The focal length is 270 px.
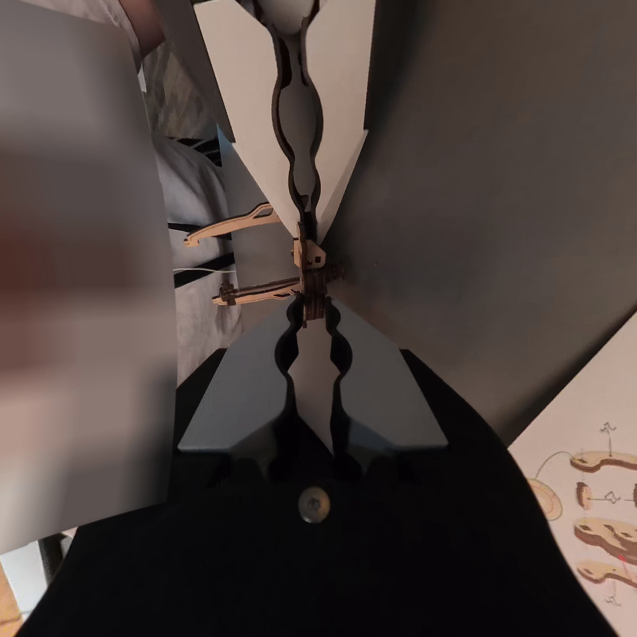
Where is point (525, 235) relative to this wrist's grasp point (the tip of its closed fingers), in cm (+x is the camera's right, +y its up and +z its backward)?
(8.2, 1.9, 5.0)

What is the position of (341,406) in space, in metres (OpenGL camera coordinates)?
(0.006, -0.024, -0.074)

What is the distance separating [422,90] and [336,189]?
0.188 ft

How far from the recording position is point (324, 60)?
0.333 ft

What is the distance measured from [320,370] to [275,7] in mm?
214

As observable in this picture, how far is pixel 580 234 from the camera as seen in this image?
0.09 m

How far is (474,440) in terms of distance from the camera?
0.07 metres

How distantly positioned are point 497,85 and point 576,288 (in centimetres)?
8.1

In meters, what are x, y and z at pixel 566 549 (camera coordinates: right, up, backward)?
(0.093, -0.087, -0.101)

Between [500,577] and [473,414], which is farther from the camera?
[473,414]

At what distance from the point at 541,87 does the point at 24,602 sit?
390.3 centimetres

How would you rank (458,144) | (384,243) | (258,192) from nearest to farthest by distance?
(458,144) < (384,243) < (258,192)

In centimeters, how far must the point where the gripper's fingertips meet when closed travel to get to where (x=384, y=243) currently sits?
5.1

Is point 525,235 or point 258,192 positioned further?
point 258,192

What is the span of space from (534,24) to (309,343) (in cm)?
21.1

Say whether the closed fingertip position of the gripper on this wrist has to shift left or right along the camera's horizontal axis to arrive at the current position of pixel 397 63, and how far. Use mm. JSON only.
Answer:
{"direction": "right", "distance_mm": 40}

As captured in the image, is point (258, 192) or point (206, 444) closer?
point (206, 444)

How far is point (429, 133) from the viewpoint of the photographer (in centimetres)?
12.4

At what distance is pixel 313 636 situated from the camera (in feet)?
0.12

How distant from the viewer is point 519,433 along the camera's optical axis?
118 mm

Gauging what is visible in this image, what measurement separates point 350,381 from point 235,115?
11.7 cm

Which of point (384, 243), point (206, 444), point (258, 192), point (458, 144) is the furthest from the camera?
point (258, 192)

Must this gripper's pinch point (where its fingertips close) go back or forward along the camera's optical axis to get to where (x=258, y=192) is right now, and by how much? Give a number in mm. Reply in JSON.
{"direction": "forward", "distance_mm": 110}

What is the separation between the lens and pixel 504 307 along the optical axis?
4.47 inches

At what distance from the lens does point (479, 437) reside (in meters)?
0.07

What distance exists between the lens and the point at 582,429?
0.10m

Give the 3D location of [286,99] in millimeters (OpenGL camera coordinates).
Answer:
(-24, 165, -201)
